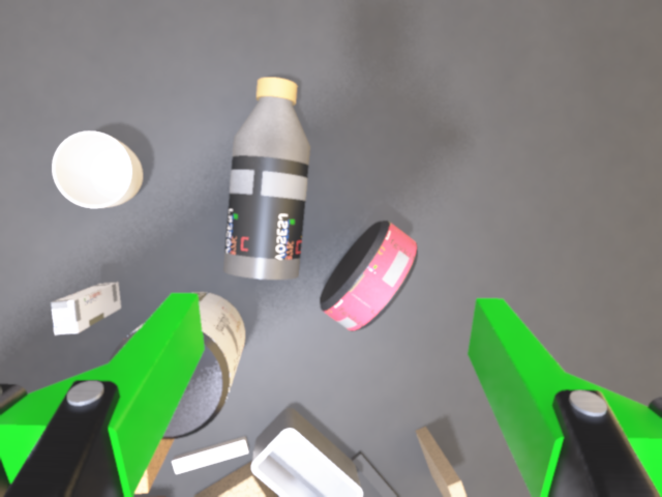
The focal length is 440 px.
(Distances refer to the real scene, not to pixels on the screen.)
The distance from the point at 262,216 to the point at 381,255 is 8.8 cm.
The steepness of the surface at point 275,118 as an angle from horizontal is 30 degrees.
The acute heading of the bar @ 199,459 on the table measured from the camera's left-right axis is 14 degrees.
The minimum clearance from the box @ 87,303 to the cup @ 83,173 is 6.1 cm.
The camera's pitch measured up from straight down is 7 degrees.
